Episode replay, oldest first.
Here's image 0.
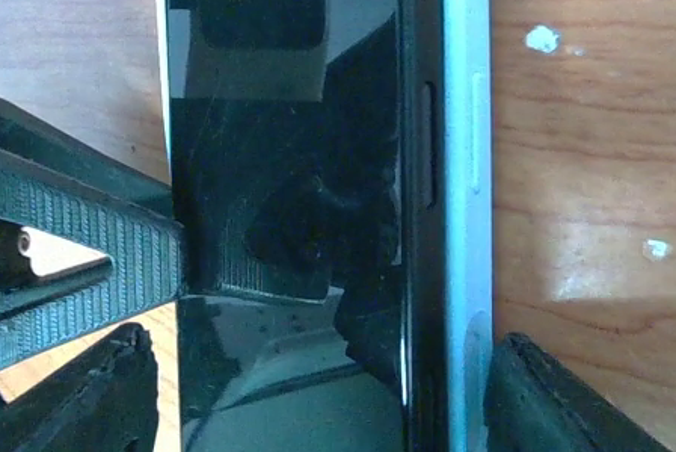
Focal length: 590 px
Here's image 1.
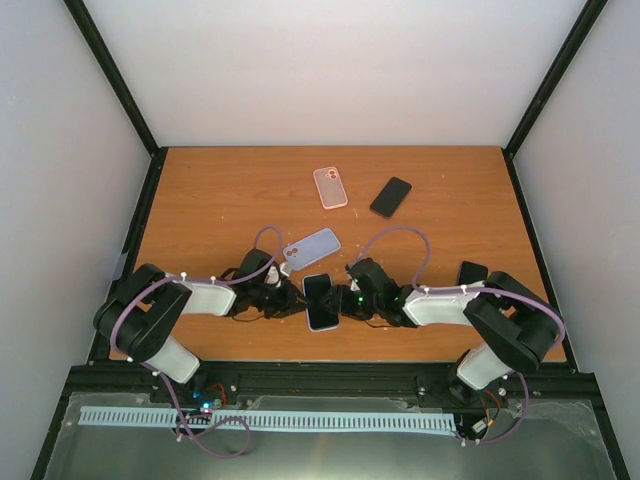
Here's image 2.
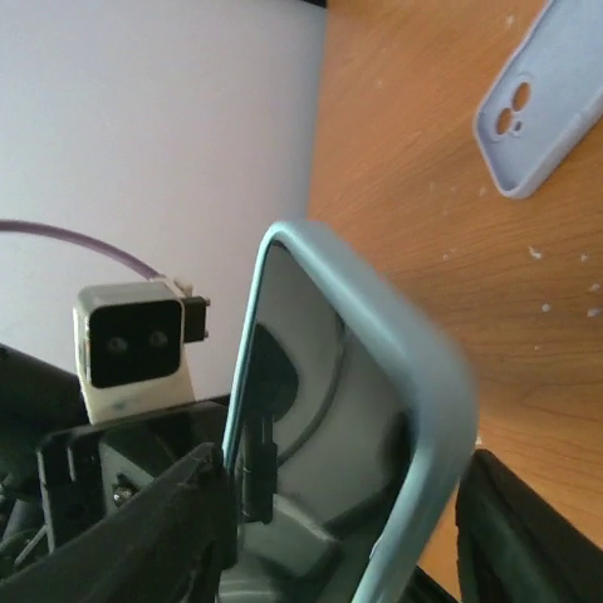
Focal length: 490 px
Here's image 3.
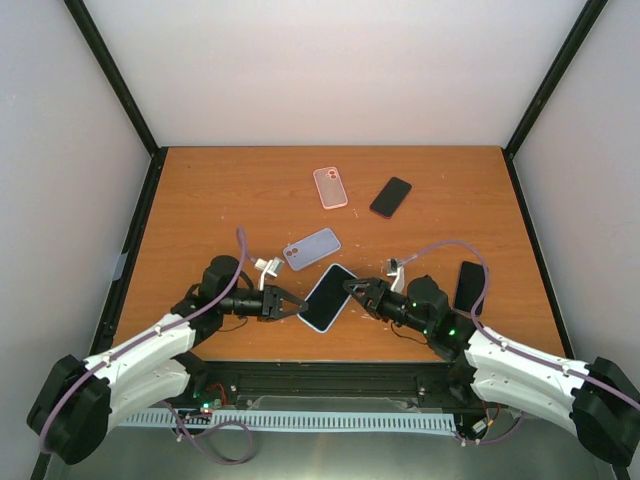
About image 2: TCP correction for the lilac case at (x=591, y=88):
right: 12 cm, then up: 5 cm
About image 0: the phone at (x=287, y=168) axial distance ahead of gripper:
2 cm
